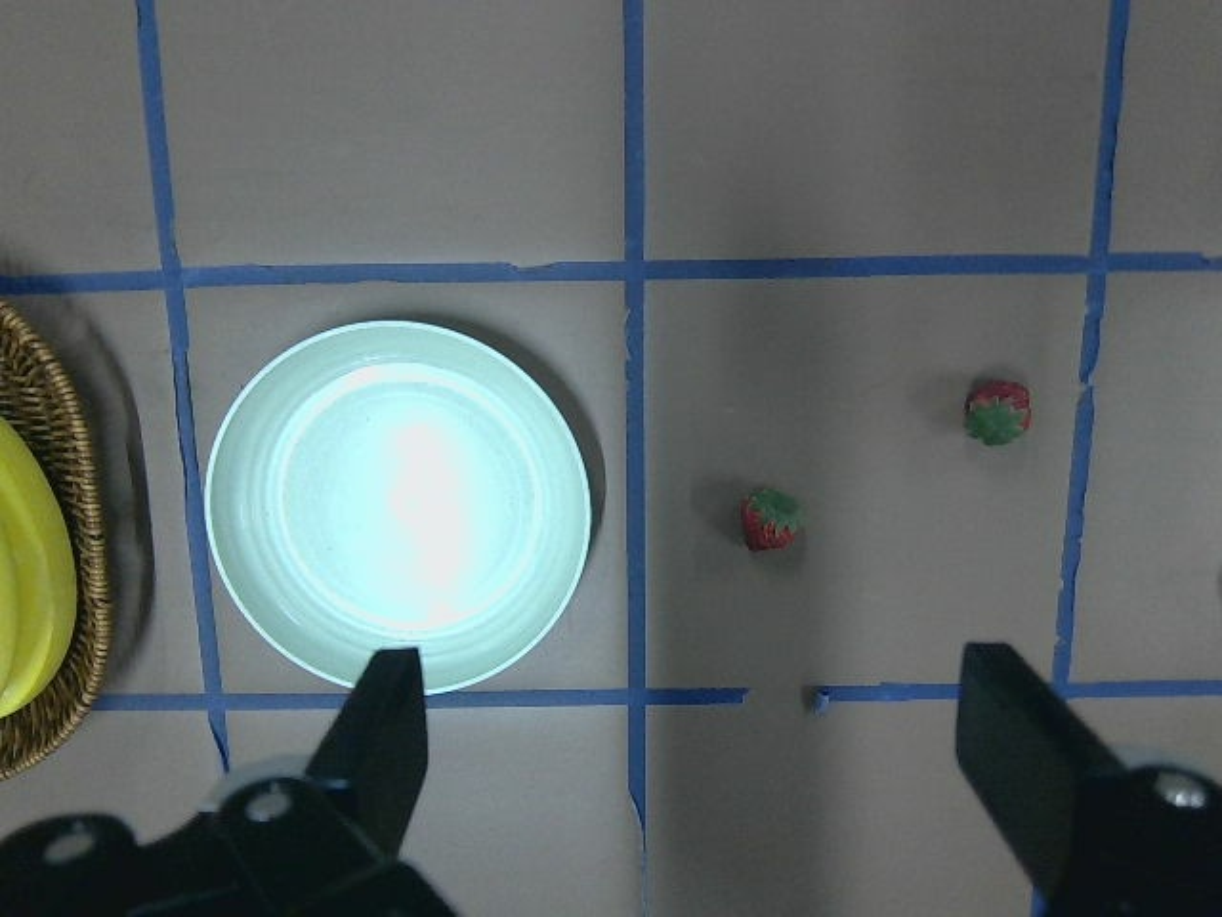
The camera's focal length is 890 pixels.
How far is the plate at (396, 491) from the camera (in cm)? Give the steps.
Real size ≈ 19.6 cm
Edge pixels: (207, 488), (588, 522)
Size in the image = √((588 - 207)² + (522 - 488)²) = 383 px
Distance from the camera = focal length × real size / size in the image = 890 × 19.6 / 383 = 45.5 cm
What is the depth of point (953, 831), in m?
0.522
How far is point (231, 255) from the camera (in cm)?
45.6
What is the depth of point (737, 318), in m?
0.463
